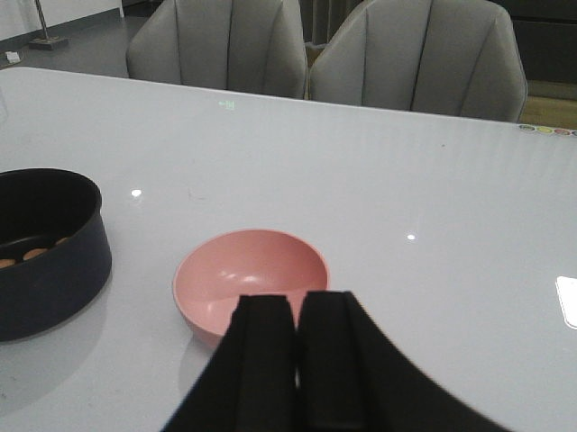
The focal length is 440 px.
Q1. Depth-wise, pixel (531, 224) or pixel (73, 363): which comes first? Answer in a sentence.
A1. Pixel (73, 363) is closer to the camera.

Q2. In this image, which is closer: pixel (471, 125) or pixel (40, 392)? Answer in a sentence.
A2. That's pixel (40, 392).

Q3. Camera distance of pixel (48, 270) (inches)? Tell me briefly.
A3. 14.5 inches from the camera.

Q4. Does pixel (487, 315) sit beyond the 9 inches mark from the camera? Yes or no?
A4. Yes.

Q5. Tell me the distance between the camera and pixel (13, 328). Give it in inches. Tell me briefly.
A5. 14.9 inches.

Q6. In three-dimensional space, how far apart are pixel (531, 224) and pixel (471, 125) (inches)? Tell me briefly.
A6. approx 11.7 inches

